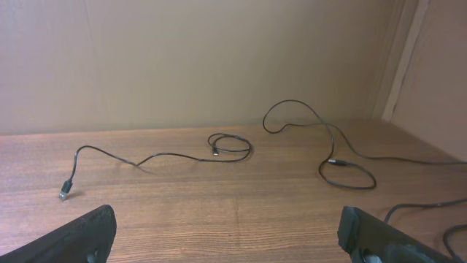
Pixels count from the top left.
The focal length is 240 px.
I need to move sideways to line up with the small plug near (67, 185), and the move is 26.8 centimeters left.
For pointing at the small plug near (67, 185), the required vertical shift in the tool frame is down.
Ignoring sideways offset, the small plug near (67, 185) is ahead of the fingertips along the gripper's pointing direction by 23.6 centimeters.
